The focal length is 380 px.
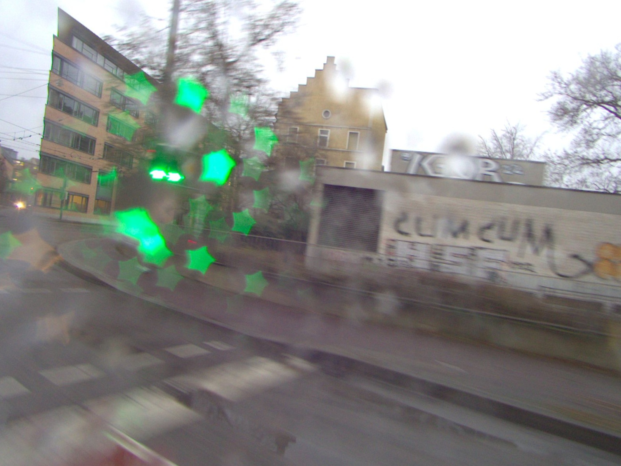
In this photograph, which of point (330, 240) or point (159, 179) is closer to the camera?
point (159, 179)

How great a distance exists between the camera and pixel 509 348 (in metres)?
6.72

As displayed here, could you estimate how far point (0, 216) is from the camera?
113 feet

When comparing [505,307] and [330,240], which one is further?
[330,240]

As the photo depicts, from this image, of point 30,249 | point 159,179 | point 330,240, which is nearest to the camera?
point 159,179

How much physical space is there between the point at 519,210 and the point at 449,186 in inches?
123

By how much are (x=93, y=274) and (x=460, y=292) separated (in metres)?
8.39

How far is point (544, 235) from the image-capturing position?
56.0 ft

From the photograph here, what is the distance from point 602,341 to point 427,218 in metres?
11.9

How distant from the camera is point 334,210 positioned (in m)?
23.5

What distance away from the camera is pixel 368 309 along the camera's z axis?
774 cm

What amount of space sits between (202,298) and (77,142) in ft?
152

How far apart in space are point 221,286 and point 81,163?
4522cm

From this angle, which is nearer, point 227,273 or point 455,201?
point 227,273

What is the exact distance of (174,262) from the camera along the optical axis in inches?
423

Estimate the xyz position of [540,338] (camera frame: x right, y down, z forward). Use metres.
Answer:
(3.94, 1.75, 6.62)

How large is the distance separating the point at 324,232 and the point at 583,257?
11430 millimetres

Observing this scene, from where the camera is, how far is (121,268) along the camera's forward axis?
10393mm

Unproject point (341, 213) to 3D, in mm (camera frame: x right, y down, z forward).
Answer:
(1882, -1157, 23429)

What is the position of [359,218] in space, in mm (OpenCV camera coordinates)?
(2409, -705, 18938)

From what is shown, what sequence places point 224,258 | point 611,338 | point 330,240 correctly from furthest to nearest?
1. point 330,240
2. point 224,258
3. point 611,338

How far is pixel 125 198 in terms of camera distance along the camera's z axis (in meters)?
54.9

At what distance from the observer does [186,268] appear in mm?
10338
